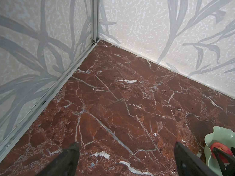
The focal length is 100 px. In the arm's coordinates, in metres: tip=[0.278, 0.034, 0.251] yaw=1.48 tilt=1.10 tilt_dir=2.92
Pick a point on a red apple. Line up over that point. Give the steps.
Red apple: pixel (220, 148)
Spot straight below the gripper: (103, 160)
Error right in the image ≈ 0.385 m
Error up in the image ≈ 0.032 m
Image right, in the arm's axes = (cos(yaw), sin(yaw)) = (cos(1.48), sin(1.48)) = (0.091, 0.996)
Image up, in the arm's axes = (-sin(yaw), cos(yaw)) = (-0.996, 0.091)
Move = error right × image right + error up × image up = 0.385 × (0.091, 0.996) + 0.032 × (-0.996, 0.091) = (0.003, 0.386) m
Goal = tip + move = (0.278, 0.034) + (0.003, 0.386) = (0.281, 0.420) m
Length of the move = √(0.003² + 0.386²) = 0.386 m
Lined up before moving (within 0.02 m)? 0.386 ≥ 0.02, so no
